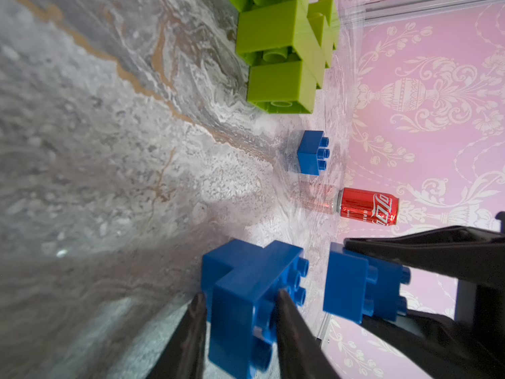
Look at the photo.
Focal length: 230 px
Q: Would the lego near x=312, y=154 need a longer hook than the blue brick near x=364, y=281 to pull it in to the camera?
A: yes
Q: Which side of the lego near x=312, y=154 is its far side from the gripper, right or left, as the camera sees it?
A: right
